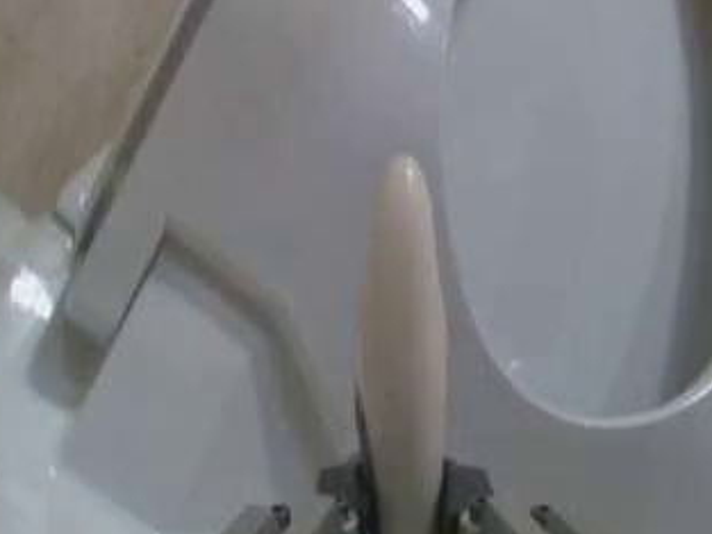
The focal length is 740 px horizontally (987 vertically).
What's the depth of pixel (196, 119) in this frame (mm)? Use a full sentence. Pixel (196, 119) sits 297 mm from the camera.
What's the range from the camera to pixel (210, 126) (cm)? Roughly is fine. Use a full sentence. Measured from the camera, pixel (210, 126) is 30 cm away.
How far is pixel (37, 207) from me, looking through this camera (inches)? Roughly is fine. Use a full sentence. Pixel (37, 207) sits 22 in from the camera.
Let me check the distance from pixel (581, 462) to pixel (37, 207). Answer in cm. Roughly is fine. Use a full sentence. The distance of pixel (581, 462) from pixel (37, 207) is about 43 cm.
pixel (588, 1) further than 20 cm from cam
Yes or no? Yes
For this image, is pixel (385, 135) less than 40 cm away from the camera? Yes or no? Yes
